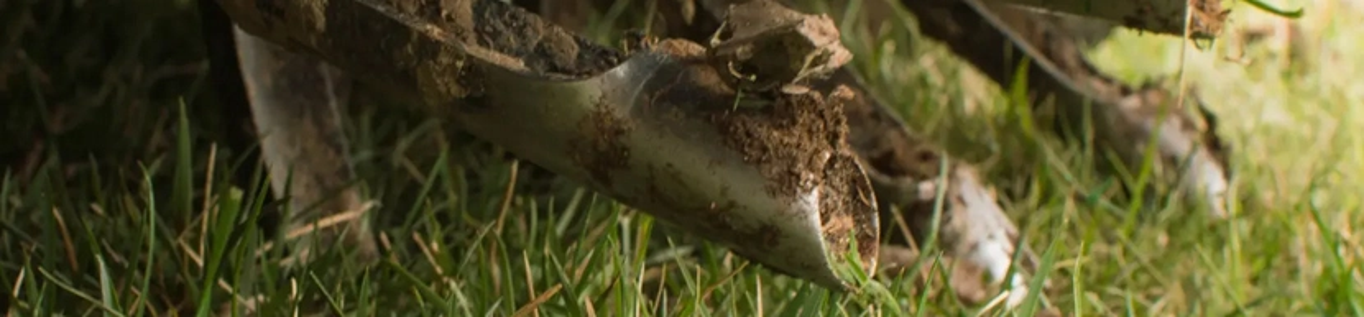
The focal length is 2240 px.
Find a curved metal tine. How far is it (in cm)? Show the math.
Pixel: (304, 147)
Edges: (268, 41), (362, 258)
Size in the image = √((362 − 268)² + (258 − 41)²) = 236 px
Actual size ≈ 3.8 cm
Depth = focal length × actual size / size in the image = 2240 × 3.8 / 236 = 36.1 cm
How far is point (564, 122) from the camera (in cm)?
27.6
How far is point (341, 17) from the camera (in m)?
0.288
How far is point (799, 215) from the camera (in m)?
0.271
